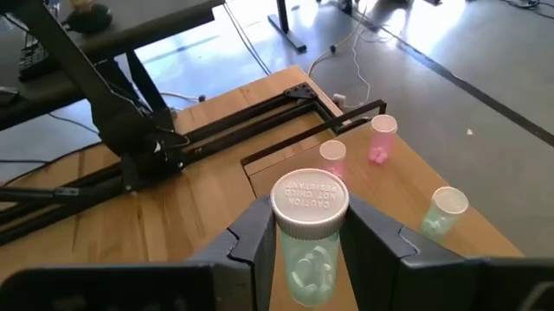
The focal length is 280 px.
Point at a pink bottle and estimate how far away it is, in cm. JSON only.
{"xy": [383, 122], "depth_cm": 30.2}
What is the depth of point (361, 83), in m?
1.972
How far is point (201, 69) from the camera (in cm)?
238.5
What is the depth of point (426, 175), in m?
0.324
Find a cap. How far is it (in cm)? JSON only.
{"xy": [308, 191], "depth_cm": 9.6}
